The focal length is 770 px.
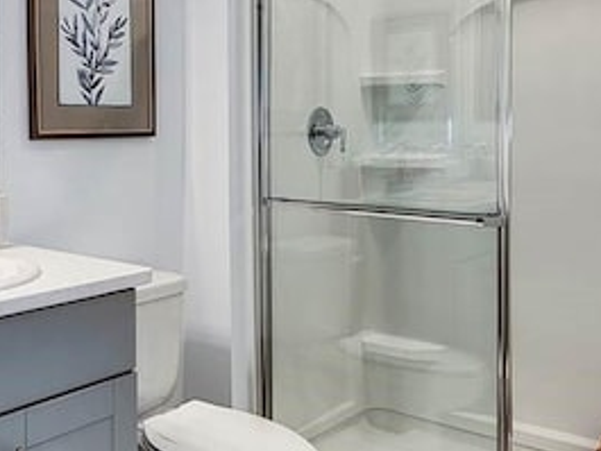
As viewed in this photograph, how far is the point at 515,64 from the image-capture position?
2930 millimetres

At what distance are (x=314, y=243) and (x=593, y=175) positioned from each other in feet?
3.18

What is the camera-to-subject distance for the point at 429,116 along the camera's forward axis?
2461mm

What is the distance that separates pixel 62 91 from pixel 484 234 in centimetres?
125

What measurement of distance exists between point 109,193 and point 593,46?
170 cm

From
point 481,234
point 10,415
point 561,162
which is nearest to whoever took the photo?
point 10,415

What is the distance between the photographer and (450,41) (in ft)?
7.84

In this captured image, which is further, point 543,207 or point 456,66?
point 543,207

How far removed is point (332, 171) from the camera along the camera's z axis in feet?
8.44

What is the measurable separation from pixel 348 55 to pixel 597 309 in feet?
3.93

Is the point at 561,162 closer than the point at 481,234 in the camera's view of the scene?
No

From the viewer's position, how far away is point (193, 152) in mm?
2510

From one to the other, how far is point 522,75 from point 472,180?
812 millimetres

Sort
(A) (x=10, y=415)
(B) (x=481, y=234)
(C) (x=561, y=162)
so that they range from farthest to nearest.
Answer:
(C) (x=561, y=162) → (B) (x=481, y=234) → (A) (x=10, y=415)

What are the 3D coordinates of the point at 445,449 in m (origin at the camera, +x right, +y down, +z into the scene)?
(0.44, 0.70, 2.67)

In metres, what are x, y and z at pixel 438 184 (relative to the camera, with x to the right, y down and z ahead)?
(0.39, -0.13, 2.38)

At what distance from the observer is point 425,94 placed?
2484 millimetres

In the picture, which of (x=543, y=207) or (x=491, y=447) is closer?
(x=491, y=447)

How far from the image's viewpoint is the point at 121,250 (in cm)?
233

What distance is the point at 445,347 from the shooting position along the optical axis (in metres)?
2.76

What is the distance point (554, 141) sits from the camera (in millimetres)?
2890

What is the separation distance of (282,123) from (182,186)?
39cm

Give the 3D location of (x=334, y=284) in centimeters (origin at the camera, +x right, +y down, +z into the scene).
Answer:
(11, 20, 280)
